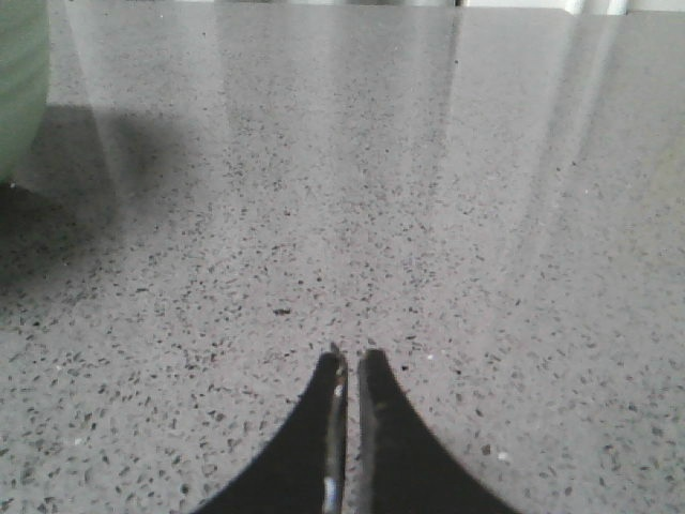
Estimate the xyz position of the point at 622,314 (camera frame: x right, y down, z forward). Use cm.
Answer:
(10.2, 2.5, 19.5)

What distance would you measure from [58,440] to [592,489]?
146mm

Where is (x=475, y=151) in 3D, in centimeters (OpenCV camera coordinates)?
(7.4, -5.4, 30.3)

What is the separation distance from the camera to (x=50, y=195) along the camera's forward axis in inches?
9.89

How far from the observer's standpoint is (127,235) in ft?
0.745

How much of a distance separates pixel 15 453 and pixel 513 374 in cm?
14.7

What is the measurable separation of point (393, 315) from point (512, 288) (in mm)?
50

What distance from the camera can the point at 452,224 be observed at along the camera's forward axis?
0.791ft

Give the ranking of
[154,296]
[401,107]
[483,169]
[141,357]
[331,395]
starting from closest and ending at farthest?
[331,395]
[141,357]
[154,296]
[483,169]
[401,107]

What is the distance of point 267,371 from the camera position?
169 millimetres

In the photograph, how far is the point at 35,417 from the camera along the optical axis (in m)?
0.153

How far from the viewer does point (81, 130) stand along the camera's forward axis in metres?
0.311

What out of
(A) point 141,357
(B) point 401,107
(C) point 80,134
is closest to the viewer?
(A) point 141,357

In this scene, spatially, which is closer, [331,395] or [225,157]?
[331,395]

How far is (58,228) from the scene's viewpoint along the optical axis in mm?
230

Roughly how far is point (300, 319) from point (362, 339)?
0.024 m

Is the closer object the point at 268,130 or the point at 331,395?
the point at 331,395

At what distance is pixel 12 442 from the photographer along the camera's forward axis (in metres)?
0.146

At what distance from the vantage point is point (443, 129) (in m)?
0.329

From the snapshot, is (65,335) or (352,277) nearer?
(65,335)

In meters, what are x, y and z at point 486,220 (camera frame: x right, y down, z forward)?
(0.065, -0.012, 0.245)

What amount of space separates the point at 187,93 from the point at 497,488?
0.318 meters

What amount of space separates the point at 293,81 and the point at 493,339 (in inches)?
10.78
